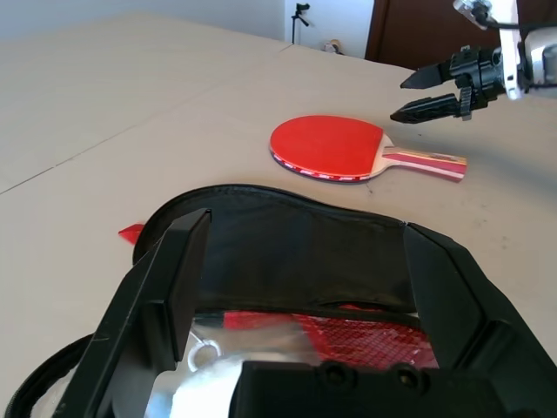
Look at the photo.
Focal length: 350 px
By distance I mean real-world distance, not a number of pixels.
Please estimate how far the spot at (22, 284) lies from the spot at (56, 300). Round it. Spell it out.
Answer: four centimetres
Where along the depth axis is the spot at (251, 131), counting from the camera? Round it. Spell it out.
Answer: forty-nine centimetres
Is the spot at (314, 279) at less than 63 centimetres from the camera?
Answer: yes
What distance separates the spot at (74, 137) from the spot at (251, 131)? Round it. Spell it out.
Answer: twenty-five centimetres
